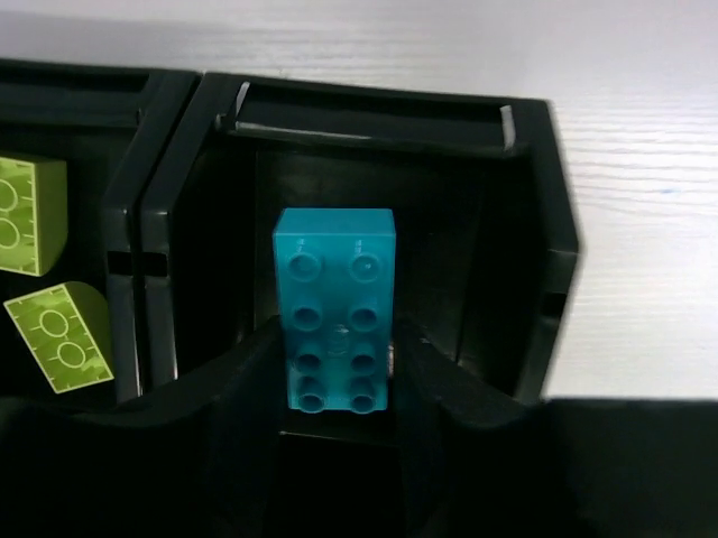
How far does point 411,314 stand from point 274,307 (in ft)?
0.21

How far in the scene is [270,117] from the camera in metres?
0.14

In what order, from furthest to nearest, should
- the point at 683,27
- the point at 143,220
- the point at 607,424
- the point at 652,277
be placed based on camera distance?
the point at 652,277 > the point at 683,27 > the point at 143,220 > the point at 607,424

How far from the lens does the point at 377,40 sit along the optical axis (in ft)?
0.56

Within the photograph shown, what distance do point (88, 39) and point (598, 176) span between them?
217 millimetres

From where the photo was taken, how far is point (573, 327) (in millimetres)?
203

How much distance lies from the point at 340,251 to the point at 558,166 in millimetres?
68

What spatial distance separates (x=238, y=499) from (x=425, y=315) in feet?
0.44

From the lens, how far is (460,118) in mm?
140

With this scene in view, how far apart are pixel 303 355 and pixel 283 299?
0.02 meters

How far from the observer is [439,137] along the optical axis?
13.5 cm

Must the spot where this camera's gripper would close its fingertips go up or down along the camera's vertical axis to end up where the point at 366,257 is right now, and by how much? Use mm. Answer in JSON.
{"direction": "up", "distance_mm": 22}

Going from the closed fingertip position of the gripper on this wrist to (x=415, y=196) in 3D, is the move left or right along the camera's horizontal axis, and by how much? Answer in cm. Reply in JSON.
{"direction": "right", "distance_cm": 3.1}

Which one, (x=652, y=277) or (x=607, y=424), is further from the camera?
(x=652, y=277)

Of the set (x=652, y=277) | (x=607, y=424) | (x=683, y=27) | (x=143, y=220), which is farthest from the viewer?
(x=652, y=277)

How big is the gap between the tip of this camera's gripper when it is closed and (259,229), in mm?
69

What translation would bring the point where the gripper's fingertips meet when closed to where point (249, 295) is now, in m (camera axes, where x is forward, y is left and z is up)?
(0.048, 0.042, 0.008)

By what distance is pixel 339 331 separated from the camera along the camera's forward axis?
129mm

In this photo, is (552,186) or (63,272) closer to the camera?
(552,186)

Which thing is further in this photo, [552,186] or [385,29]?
[385,29]

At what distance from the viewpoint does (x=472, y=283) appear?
0.19 metres

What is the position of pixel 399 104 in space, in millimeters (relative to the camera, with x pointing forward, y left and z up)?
(142, -15, 56)

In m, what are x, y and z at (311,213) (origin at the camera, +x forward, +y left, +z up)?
(0.129, 0.013, 0.018)

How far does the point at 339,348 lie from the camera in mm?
132

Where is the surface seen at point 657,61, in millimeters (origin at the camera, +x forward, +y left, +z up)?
(167, -117, 83)

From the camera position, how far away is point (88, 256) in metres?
0.20

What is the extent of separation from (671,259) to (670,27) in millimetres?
93
